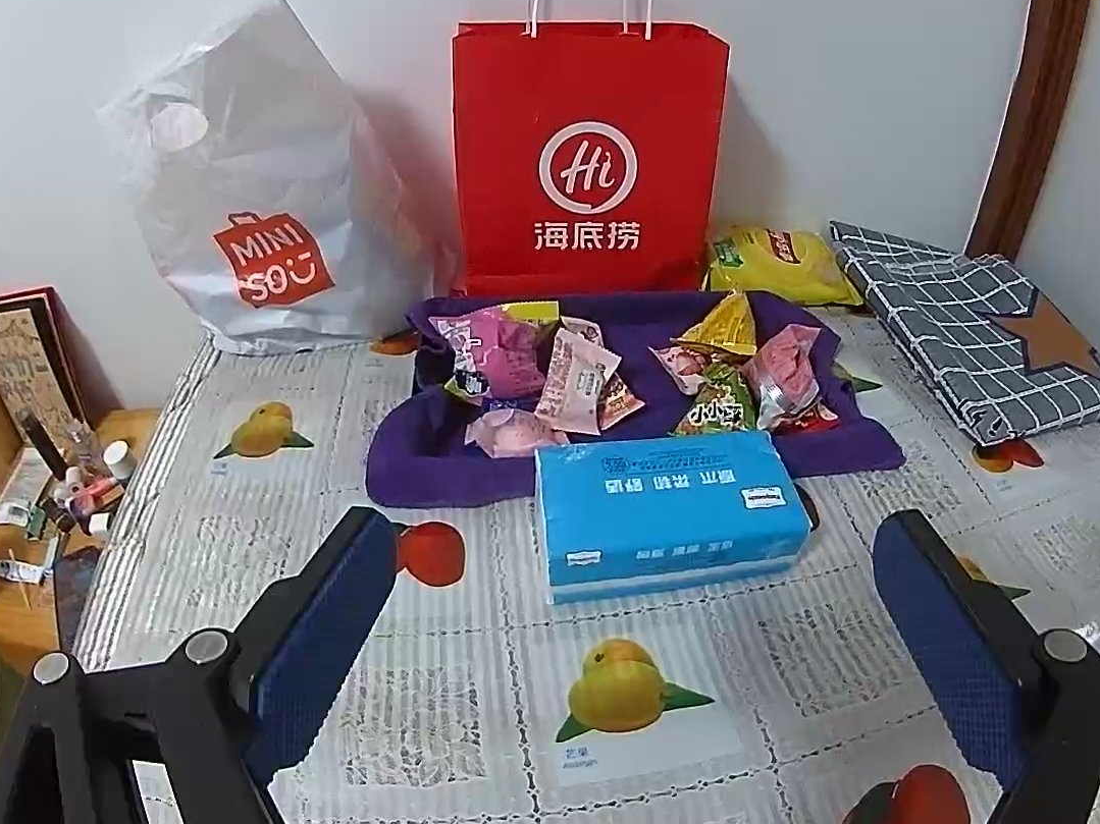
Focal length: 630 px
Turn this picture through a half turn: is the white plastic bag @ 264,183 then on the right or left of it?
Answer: right
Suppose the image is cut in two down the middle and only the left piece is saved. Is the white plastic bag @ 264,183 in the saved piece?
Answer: yes
